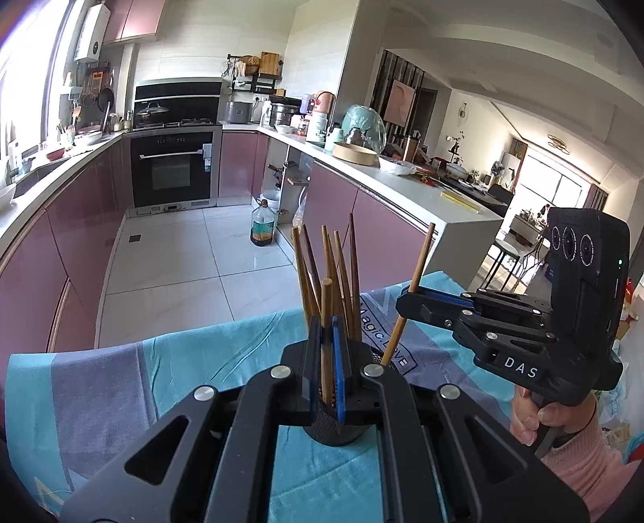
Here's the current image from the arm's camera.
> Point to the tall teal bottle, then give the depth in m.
I don't see any tall teal bottle in this image.
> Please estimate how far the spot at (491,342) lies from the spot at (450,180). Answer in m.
About 2.24 metres.
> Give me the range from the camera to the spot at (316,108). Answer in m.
About 1.54 metres.
